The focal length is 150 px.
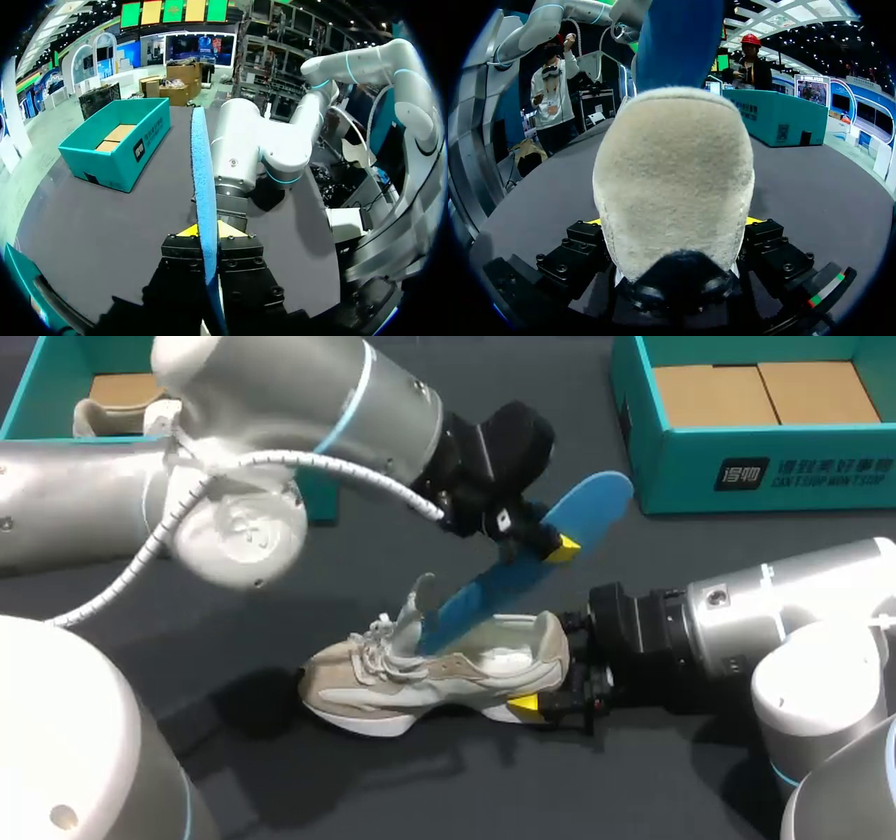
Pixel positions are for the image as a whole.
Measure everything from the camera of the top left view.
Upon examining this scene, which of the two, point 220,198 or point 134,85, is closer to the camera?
point 220,198

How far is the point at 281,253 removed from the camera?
29.1 centimetres

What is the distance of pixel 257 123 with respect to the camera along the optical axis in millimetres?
282

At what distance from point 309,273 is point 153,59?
7.167 m

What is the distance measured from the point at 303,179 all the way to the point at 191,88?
296.8 centimetres

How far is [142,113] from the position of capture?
573mm

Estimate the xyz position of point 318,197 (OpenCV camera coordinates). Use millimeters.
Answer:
(344, 102, 424)

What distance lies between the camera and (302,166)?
0.249 meters

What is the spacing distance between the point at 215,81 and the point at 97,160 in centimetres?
486.0

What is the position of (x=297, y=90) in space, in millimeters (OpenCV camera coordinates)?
(1215, -1186, 1830)

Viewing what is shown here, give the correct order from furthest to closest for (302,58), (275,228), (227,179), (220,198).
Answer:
(302,58) > (275,228) > (227,179) > (220,198)

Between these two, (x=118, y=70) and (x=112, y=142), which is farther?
(x=118, y=70)

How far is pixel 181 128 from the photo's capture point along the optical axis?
0.629 meters

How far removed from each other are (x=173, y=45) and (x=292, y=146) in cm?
651.7

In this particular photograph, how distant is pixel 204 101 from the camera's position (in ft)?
9.921

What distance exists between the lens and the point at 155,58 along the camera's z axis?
4.549 m

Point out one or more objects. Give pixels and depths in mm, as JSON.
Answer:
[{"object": "insole", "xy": [201, 175], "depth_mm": 81}, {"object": "teal shoebox", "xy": [115, 150], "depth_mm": 279}]

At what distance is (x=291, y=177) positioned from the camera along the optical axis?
0.283 m
